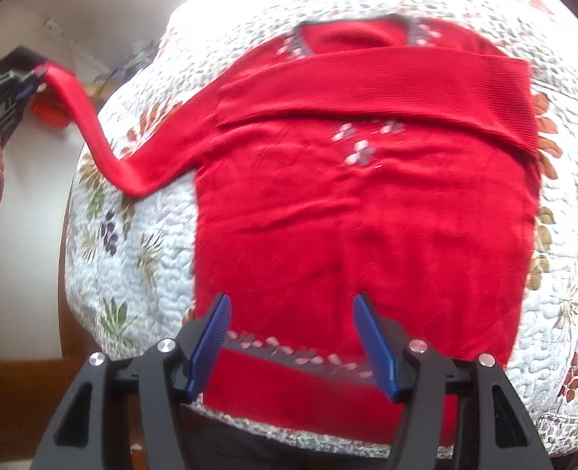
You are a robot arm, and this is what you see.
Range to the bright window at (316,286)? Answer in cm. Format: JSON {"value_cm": null}
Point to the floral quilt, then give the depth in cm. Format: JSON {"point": [128, 262], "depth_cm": 38.6}
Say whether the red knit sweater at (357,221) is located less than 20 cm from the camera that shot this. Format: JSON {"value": false}
